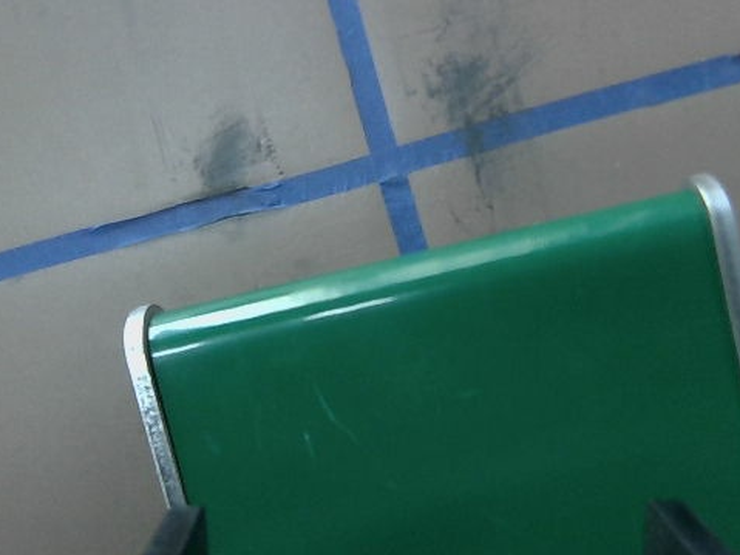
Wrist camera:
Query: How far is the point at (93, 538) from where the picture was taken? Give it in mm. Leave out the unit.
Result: 276
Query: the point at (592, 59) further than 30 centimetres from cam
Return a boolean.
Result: False
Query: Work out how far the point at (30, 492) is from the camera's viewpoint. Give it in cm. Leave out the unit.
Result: 27.6
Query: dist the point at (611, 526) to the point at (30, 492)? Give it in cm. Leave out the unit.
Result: 21.2
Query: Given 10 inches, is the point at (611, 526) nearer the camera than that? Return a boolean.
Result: True
